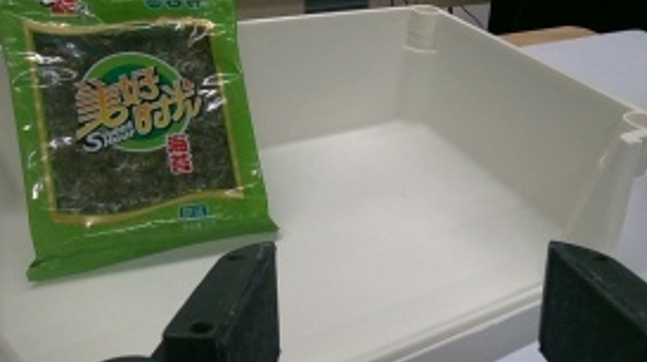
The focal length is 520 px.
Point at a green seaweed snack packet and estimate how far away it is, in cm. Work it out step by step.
Location: (143, 176)
Edge pixels: (20, 133), (248, 107)
Size in the image = sqrt((248 - 20)**2 + (133 - 107)**2) = 229 px
Actual size ~ 10.3 cm
Depth = focal length * actual size / size in the image = 520 * 10.3 / 229 = 23.4 cm
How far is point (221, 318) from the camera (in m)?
0.076
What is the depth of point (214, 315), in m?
0.077
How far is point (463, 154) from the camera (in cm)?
34.2
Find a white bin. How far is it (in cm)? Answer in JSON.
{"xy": [451, 157], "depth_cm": 34.3}
